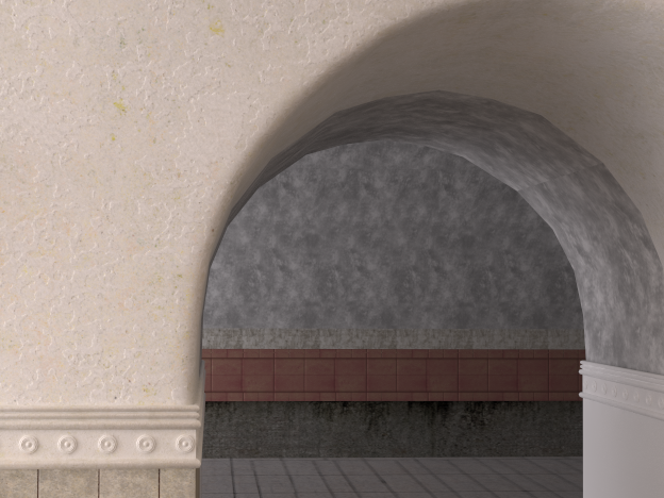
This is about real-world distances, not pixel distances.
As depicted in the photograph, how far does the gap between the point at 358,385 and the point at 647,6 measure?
8.96 metres

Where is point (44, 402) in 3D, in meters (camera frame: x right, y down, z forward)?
(-1.19, 0.64, 3.83)

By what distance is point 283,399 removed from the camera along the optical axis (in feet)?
39.7

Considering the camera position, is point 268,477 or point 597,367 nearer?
point 597,367

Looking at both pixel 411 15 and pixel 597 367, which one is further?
pixel 597 367

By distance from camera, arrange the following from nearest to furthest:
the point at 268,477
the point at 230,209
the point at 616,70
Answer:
the point at 616,70 → the point at 230,209 → the point at 268,477

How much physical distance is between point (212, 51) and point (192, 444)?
1.60 metres

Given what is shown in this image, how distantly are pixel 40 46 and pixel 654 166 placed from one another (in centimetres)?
319

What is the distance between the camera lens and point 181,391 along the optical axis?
3.90 metres

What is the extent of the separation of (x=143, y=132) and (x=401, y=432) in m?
9.28

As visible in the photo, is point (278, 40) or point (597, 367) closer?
point (278, 40)

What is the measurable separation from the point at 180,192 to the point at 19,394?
1075 mm

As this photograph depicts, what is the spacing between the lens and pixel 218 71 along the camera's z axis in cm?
364

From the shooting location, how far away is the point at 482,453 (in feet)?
41.0

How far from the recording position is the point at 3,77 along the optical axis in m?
3.55

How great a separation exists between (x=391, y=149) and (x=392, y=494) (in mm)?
4671

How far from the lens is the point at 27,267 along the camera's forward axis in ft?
12.4

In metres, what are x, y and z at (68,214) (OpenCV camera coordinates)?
(-1.07, -0.14, 3.76)

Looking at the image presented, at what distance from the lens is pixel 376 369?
12263 millimetres

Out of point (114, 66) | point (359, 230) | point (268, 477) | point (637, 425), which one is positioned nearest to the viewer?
point (114, 66)

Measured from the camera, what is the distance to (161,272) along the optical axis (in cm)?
385

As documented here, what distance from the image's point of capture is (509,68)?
4.81 m

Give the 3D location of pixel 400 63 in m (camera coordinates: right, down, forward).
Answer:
(0.32, -0.87, 4.48)
